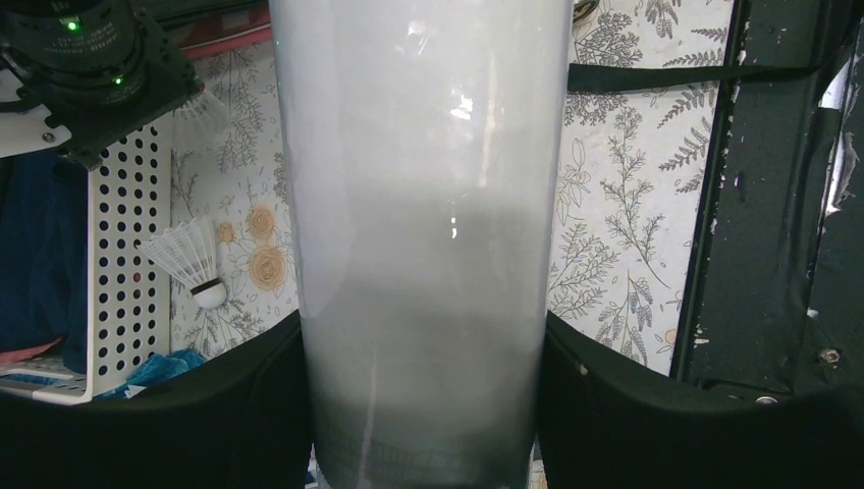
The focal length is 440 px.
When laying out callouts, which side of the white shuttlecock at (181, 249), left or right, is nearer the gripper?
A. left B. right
B.
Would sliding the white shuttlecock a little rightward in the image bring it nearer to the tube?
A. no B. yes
B.
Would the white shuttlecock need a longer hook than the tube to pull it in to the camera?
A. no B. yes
B.
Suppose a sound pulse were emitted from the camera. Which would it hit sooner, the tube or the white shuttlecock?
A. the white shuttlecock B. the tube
B.
